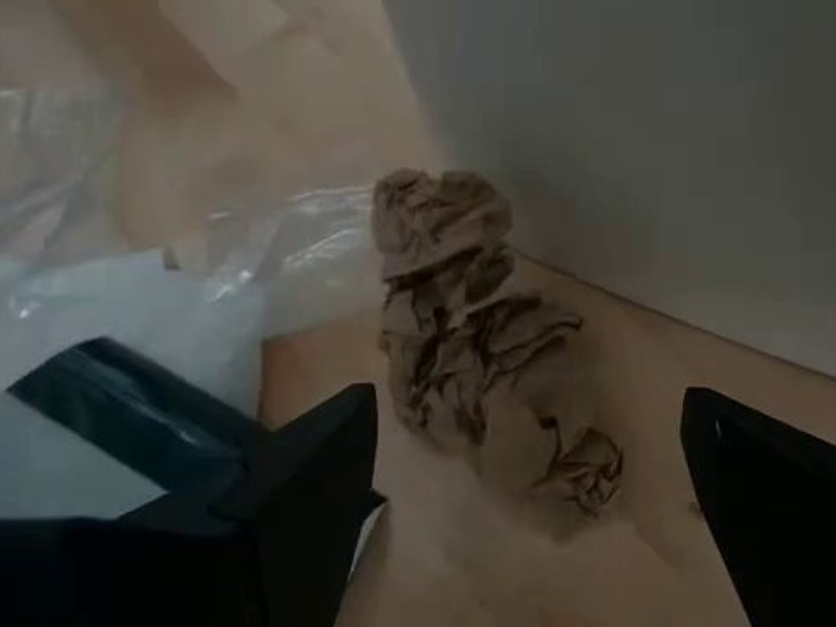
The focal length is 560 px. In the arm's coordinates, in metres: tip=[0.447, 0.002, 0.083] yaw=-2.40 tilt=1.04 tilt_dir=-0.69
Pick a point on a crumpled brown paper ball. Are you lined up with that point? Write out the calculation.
Crumpled brown paper ball: pixel (474, 331)
Where the gripper would land, going straight down: (566, 513)
Gap right in the image ~ -0.016 m
Gap up in the image ~ 0.035 m
Image right, in the arm's axes = (cos(yaw), sin(yaw)) = (cos(-2.40), sin(-2.40)) = (-0.737, -0.675)
Image up, in the arm's axes = (-sin(yaw), cos(yaw)) = (0.675, -0.737)
Move = gap right * image right + gap up * image up = -0.016 * (-0.737, -0.675) + 0.035 * (0.675, -0.737) = (0.035, -0.015) m
Goal = tip + move = (0.447, 0.002) + (0.035, -0.015) = (0.482, -0.013) m
Distance to move = sqrt(0.035**2 + (-0.015)**2) = 0.038 m
Lined up (within 0.02 m)? 0.038 >= 0.02, so no
